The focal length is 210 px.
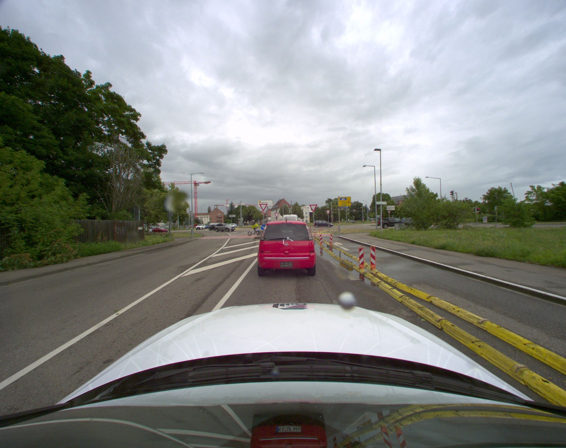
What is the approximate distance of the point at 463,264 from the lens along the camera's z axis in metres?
6.81

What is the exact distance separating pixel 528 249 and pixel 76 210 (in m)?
22.0

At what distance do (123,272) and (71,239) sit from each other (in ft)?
18.1

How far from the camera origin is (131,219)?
1668cm

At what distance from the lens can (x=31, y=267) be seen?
8564 mm

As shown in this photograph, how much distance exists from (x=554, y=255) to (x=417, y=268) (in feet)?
12.1

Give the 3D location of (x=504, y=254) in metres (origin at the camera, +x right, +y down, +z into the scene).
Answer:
(7.57, 1.10, 7.37)

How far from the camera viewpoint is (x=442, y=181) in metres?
44.0

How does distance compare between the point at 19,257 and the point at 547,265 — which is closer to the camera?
the point at 547,265

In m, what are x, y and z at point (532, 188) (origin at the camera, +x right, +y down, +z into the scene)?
(54.77, -7.43, 47.27)

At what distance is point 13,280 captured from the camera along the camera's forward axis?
660 cm

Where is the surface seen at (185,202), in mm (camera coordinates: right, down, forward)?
(-16968, -3318, 35597)

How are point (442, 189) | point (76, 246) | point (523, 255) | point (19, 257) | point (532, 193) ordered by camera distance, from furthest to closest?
point (532, 193) > point (442, 189) > point (76, 246) > point (19, 257) > point (523, 255)

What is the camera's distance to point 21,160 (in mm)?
10758

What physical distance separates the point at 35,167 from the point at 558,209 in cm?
8055

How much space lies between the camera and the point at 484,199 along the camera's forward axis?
74034 mm

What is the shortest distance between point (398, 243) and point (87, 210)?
21.4 metres

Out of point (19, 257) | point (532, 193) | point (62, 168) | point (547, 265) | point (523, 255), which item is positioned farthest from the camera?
point (532, 193)

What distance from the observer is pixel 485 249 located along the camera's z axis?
7803 millimetres

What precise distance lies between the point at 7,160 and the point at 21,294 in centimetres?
988

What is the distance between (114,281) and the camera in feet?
20.1

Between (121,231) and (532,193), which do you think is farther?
(532,193)

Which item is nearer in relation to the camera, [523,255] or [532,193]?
[523,255]
